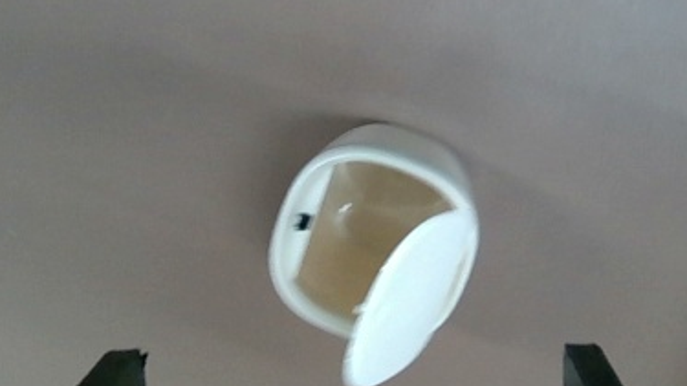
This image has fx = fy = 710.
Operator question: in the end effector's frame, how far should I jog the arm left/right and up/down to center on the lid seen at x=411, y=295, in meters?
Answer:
0.012m right and 0.104m down
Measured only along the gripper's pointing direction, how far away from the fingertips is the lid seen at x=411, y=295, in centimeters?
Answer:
27.3cm
